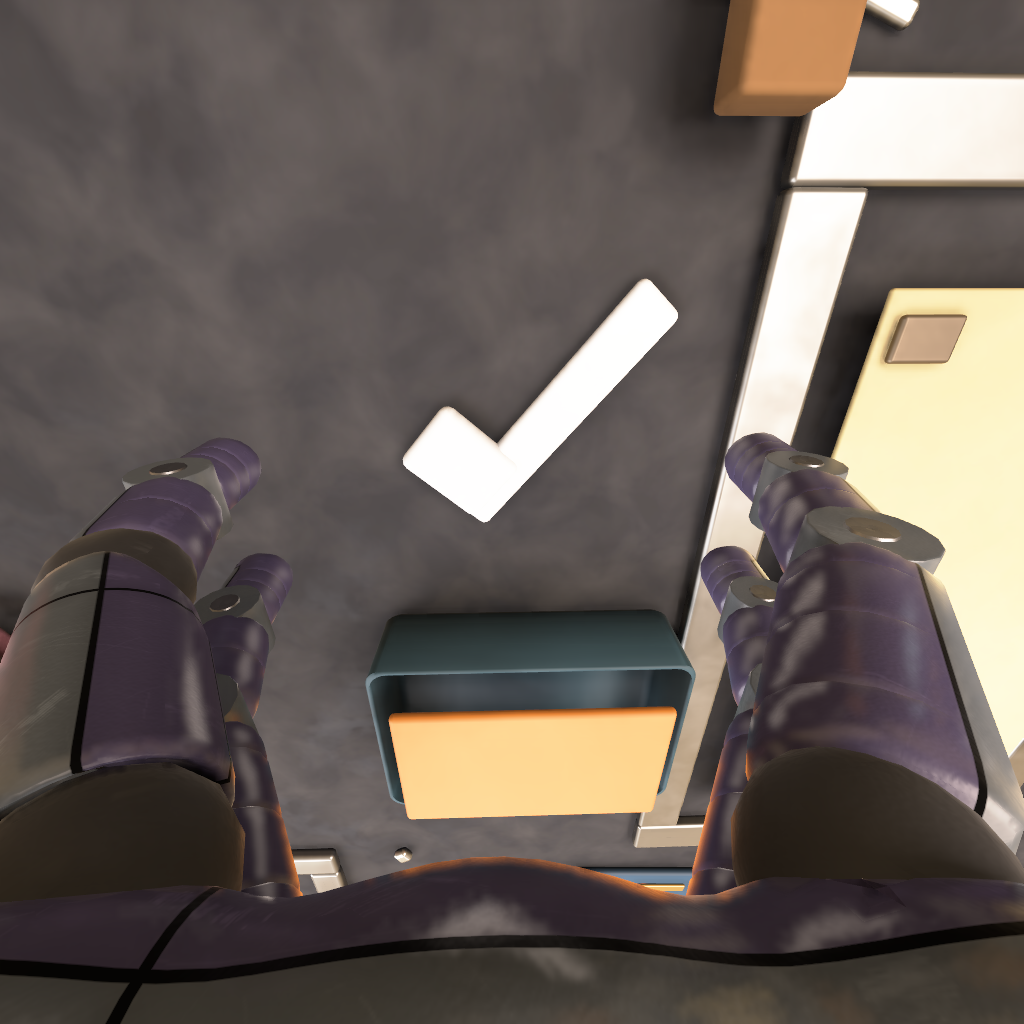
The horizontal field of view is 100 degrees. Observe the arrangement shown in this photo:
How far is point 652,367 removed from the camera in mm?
207

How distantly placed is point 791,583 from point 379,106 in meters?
0.212

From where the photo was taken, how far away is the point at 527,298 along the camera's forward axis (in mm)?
192

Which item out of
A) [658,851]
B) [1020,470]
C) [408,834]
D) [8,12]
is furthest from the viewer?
[658,851]

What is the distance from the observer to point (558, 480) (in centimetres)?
23.2

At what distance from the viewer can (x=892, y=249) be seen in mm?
187

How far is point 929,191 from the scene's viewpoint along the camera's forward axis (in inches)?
7.00

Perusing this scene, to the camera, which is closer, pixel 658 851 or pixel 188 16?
pixel 188 16

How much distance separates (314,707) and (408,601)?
0.122m

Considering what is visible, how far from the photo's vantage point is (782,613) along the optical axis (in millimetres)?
68

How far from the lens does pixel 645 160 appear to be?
0.171 m

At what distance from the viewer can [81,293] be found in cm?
18.6

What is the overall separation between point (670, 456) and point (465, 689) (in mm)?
206

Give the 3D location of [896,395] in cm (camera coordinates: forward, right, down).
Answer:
(19.8, 17.9, -5.4)

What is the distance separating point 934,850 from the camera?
34 millimetres

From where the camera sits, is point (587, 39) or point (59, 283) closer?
point (587, 39)

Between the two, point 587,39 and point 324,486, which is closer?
point 587,39

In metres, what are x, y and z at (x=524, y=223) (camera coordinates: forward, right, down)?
(0.179, 0.005, -0.121)

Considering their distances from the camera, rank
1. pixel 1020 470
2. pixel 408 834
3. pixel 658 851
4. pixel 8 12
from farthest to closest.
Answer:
pixel 658 851
pixel 408 834
pixel 1020 470
pixel 8 12

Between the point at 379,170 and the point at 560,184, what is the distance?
73mm

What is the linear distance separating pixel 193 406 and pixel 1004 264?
0.383 metres

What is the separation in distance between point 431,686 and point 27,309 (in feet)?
0.935

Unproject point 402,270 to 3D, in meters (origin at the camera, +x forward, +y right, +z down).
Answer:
(0.185, -0.048, -0.105)
